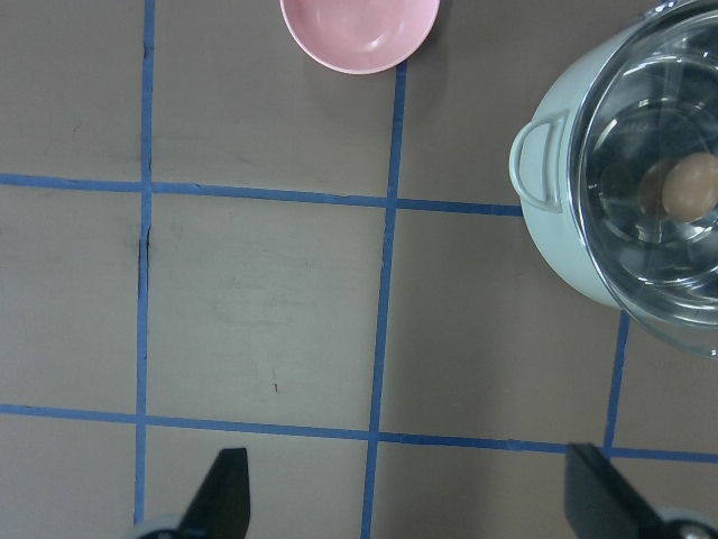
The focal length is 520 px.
Question: Range to pixel [67, 103]? Give it in centimeters. Just the number.
Answer: 49.4

Question: Give me the depth of pixel [459, 230]. Give it in centimeters. Just the number.
Answer: 50.4

Question: Guess how far pixel [608, 118] is from the lens. Give it in centimeters. Just the number.
Answer: 43.5

Question: How far is pixel [25, 427] from where the picture was taken? Give it in centimeters. Just the number.
Answer: 53.3

